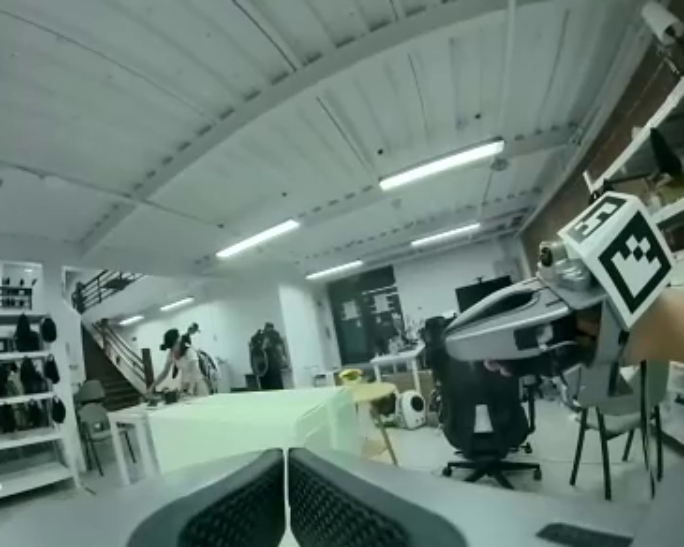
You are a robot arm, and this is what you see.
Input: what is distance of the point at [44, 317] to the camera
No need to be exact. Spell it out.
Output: six feet
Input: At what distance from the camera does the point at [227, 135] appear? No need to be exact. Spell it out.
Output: six feet
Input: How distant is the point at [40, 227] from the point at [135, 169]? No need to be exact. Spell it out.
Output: five feet
